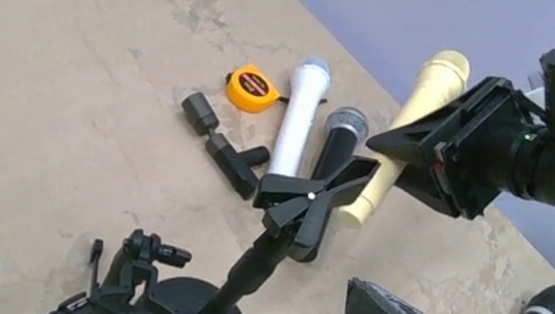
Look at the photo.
Given the white microphone at [301, 111] and the spot at [362, 89], the farther one from the lens is the spot at [362, 89].
Between the black microphone at [334, 144] and the white microphone at [301, 111], the distance is 5.5 cm.
In terms of distance to the camera, between the spot at [453, 115] and the black microphone at [334, 144] the larger belongs to the black microphone at [334, 144].
Straight-line distance, the spot at [362, 89] to the spot at [122, 293]: 64.3 cm.
Between the spot at [122, 293] and the spot at [66, 148], the lens is nearest to the spot at [122, 293].
